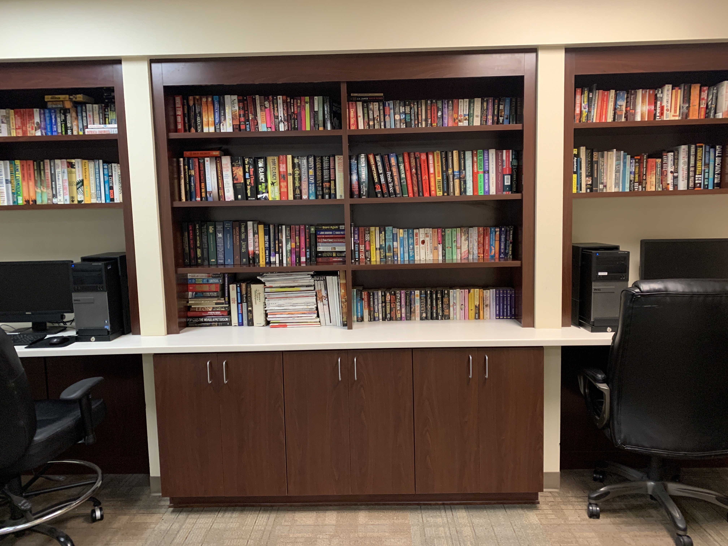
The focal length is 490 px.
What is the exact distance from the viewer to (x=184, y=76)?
2361 mm

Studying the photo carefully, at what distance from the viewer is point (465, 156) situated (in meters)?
2.54

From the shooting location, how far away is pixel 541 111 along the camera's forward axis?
7.68ft

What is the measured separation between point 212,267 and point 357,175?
2.94ft

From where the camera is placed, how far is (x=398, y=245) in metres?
2.67

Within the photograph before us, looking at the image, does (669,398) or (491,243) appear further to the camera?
(491,243)

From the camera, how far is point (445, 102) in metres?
2.50

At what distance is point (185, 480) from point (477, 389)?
1.46m

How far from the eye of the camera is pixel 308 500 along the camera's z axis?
2416 mm

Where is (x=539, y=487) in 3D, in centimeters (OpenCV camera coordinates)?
(83, 101, 231)

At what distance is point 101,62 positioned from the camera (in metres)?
2.36

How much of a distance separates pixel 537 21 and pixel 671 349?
1.56 metres

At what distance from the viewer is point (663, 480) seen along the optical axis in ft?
7.44

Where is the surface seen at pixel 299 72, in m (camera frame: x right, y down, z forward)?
(-0.31, -0.96, 2.35)

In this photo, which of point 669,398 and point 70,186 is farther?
point 70,186

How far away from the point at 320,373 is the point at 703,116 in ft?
7.47

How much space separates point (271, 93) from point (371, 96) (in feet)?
1.83

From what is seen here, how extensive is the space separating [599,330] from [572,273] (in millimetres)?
331

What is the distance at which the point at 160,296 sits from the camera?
2.46 m

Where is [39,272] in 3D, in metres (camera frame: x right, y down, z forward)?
(-1.71, 0.00, 2.58)
